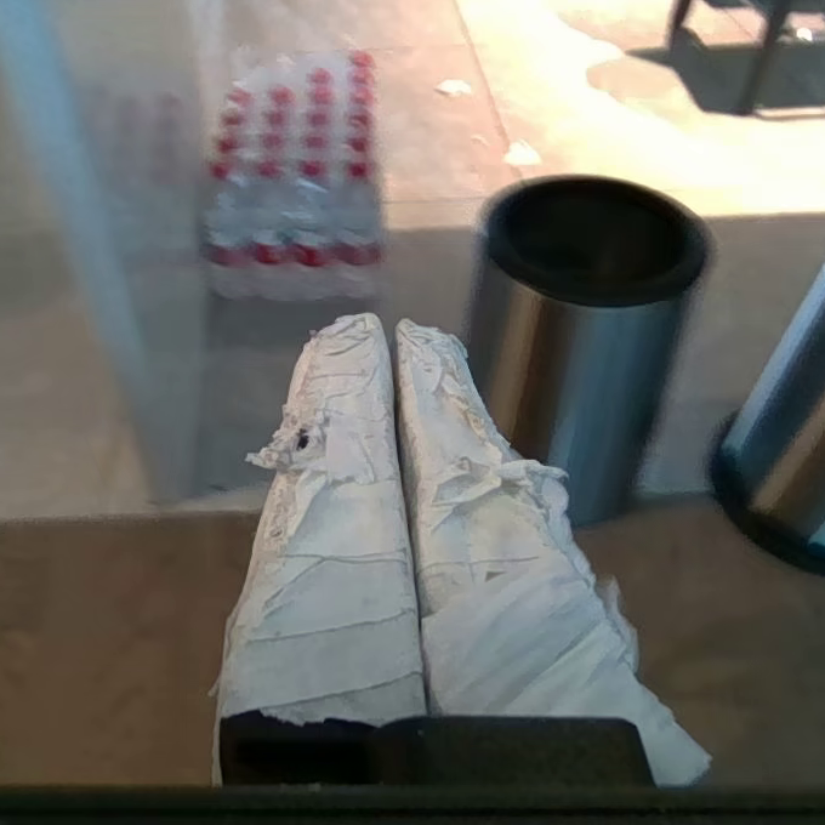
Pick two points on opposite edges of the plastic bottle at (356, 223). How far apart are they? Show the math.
True size ≈ 20.1 cm
Opposite edges: (356, 161), (358, 297)
Size in pixels = √((358 - 356)² + (297 - 161)²) = 136 px
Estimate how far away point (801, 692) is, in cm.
74.9
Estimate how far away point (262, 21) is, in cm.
193.7
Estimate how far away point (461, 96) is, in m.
1.61
